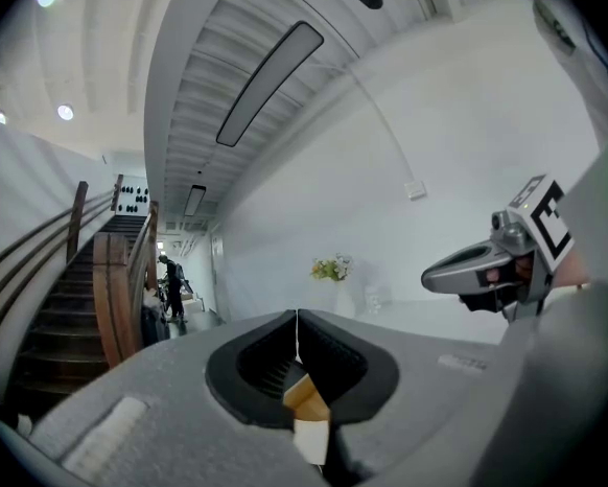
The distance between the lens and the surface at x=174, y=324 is one hundred eight inches.
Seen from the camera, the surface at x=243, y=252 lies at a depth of eighty-seven inches.
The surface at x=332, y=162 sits forty-four inches from the camera.
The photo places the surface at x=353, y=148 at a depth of thirty-nine inches.
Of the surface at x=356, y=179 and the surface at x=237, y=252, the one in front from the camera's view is the surface at x=356, y=179.
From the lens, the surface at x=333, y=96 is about forty-one inches away.
